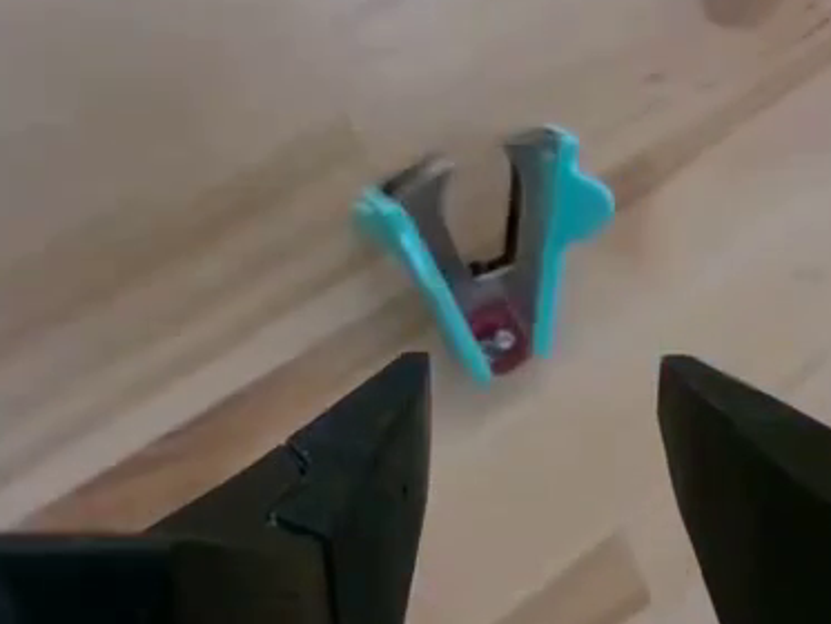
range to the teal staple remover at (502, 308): 0.171 m
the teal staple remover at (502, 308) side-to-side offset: left 0.005 m
